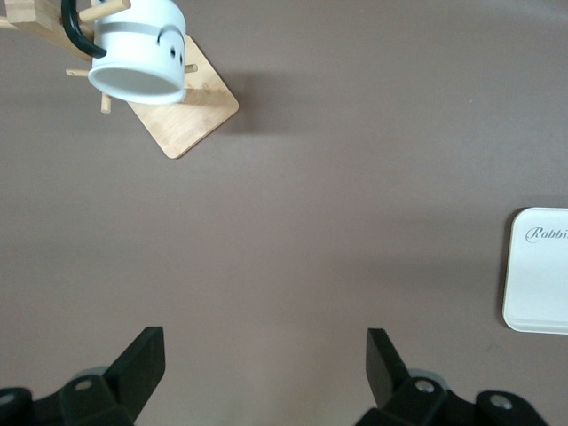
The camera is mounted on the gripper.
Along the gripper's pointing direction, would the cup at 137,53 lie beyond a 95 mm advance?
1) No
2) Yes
2
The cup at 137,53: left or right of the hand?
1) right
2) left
2
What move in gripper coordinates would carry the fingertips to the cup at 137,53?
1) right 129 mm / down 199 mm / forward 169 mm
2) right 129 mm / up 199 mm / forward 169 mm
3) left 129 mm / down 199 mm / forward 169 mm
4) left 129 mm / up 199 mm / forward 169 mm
4
